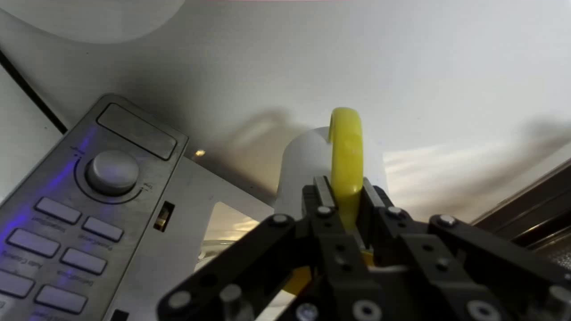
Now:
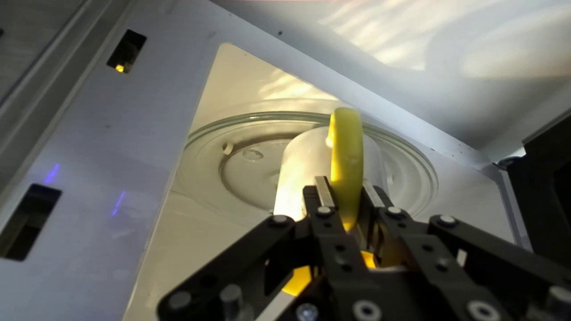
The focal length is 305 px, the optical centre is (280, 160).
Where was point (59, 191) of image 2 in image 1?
[127, 314]
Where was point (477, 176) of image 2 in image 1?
hidden
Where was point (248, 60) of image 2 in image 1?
[230, 210]
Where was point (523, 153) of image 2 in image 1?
hidden
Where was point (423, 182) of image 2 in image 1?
hidden
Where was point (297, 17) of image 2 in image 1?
[263, 182]
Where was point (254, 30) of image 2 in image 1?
[235, 190]
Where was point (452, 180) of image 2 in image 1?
hidden
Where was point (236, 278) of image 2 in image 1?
on the gripper
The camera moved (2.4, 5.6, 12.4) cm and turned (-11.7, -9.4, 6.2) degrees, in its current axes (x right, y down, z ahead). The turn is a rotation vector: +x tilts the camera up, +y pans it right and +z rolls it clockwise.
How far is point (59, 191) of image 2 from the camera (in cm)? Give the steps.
Same point in image 1: (127, 314)
Lens distortion: small
Corrected for the turn = (127, 314) rotated by (11.7, 9.4, -6.2) degrees = (206, 247)
Parallax in x = 206 - 59 = 147 px
Pixels from centre = 206 - 280 = -74 px
Depth = (focal length * move right - pixels from centre * move ahead) / parallax = (305 * 2.4 - (-74) * 12.4) / 147 = (732 - (-917.6)) / 147 = 1649.6 / 147 = 11.2 cm
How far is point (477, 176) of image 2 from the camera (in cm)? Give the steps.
Same point in image 1: hidden, so can't triangulate
Estimated depth: about 28.4 cm
